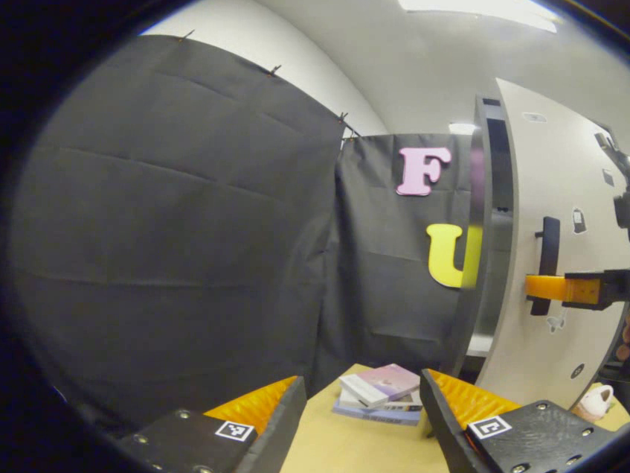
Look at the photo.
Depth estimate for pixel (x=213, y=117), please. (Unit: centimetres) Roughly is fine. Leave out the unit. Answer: 74
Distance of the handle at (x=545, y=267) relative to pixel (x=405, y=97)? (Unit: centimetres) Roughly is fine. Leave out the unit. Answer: 272
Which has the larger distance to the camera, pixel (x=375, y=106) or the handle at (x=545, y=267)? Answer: pixel (x=375, y=106)
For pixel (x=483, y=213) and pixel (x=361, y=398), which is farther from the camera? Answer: pixel (x=361, y=398)
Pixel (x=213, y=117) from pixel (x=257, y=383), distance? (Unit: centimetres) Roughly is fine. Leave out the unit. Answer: 123
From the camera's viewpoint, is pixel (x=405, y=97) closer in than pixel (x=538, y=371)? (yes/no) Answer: No.
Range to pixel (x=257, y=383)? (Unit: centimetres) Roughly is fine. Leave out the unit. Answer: 84
